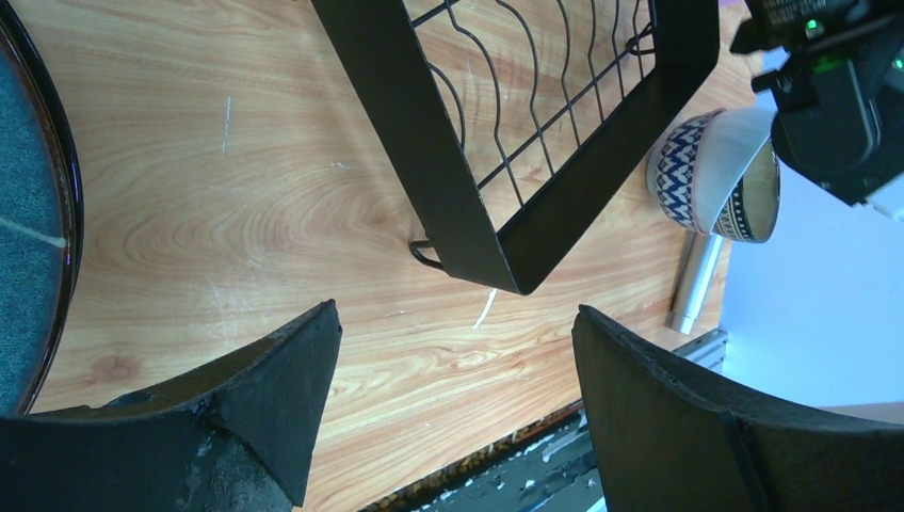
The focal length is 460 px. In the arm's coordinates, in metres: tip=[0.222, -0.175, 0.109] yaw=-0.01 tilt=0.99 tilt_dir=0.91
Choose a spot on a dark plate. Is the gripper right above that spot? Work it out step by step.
Dark plate: at (42, 213)
Where the gripper would land: (309, 268)
Offset right in the image: about -0.096 m
Offset up in the image: about 0.033 m
Image right, in the arm's axes = (cos(yaw), sin(yaw)) = (cos(-0.01), sin(-0.01)) = (1.000, -0.010)
Image up, in the arm's axes = (-sin(yaw), cos(yaw)) = (0.010, 1.000)
Move = offset right * image right + offset up * image up = -0.096 * (1.000, -0.010) + 0.033 * (0.010, 1.000) = (-0.096, 0.034) m
Target = tip + move = (0.222, -0.175) + (-0.096, 0.034) = (0.126, -0.141) m
Distance to move = sqrt((-0.096)^2 + 0.034^2) = 0.102 m
Lined up (within 0.02 m)? 0.102 >= 0.02, so no
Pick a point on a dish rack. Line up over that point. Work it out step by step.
Dish rack: at (544, 149)
Where the gripper would land: (309, 268)
Offset right in the image: about 0.178 m
Offset up in the image: about 0.068 m
Image right, in the arm's axes = (cos(yaw), sin(yaw)) = (cos(-0.01), sin(-0.01)) = (1.000, -0.010)
Image up, in the arm's axes = (-sin(yaw), cos(yaw)) = (0.010, 1.000)
Move = offset right * image right + offset up * image up = 0.178 * (1.000, -0.010) + 0.068 * (0.010, 1.000) = (0.179, 0.066) m
Target = tip + move = (0.222, -0.175) + (0.179, 0.066) = (0.401, -0.109) m
Distance to move = sqrt(0.179^2 + 0.066^2) = 0.191 m
Lined up before the move (within 0.02 m)? 0.191 >= 0.02, so no
